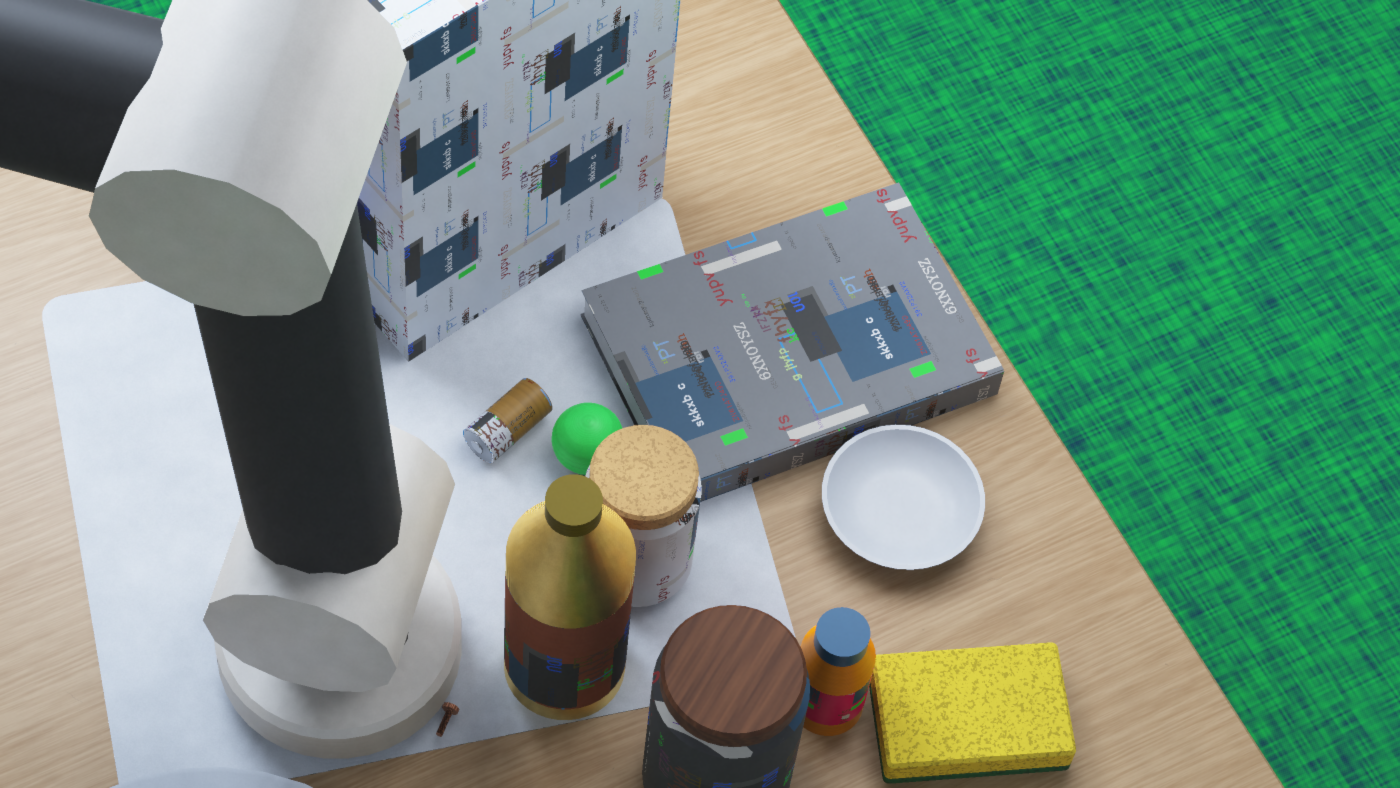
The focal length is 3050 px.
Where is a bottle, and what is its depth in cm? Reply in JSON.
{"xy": [837, 670], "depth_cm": 167.4}
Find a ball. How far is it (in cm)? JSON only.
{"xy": [582, 434], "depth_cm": 177.8}
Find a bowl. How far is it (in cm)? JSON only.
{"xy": [903, 497], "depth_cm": 181.3}
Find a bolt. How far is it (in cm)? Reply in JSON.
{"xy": [447, 716], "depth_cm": 172.0}
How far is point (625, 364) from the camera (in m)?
1.818
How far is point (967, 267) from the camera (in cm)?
287.3
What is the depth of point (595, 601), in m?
1.611
